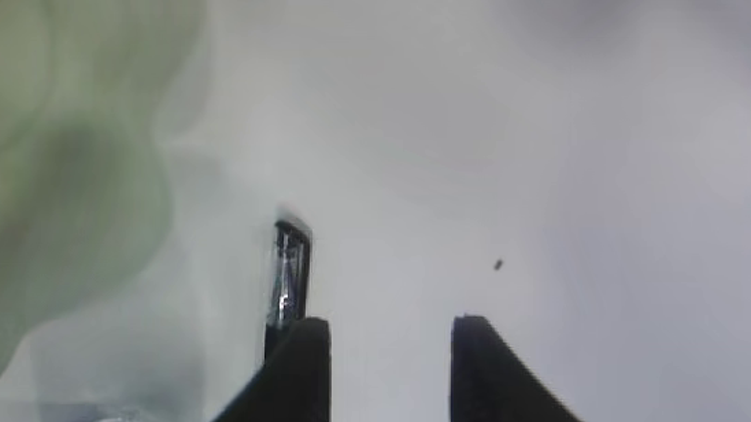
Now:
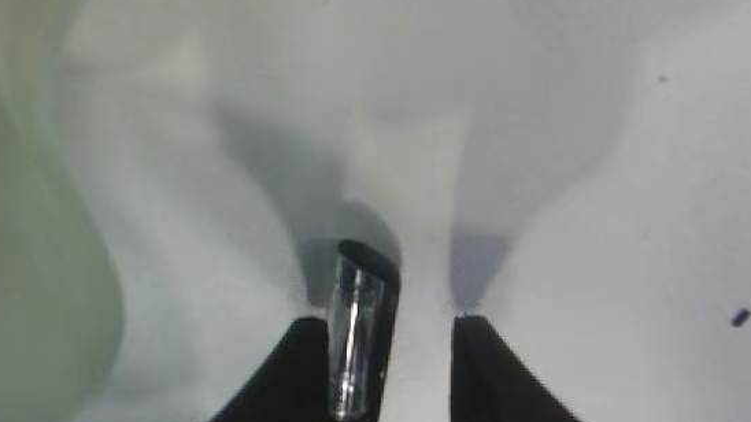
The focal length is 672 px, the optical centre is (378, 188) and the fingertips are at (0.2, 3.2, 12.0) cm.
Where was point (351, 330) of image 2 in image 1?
[283, 270]
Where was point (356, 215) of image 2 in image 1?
[284, 209]
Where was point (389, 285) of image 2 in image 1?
[305, 246]
